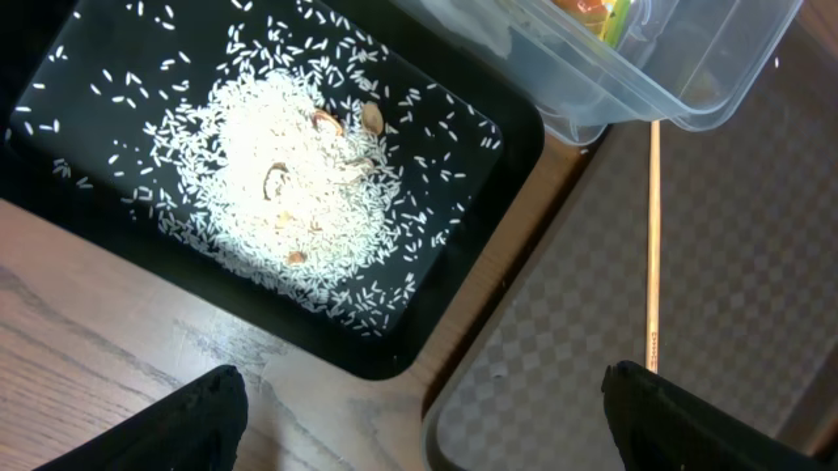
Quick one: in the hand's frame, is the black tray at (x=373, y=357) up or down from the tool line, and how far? down by 11.4 cm
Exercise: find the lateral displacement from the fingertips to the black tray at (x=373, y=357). left by 3.0 cm
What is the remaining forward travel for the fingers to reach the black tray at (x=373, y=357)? 13.5 cm
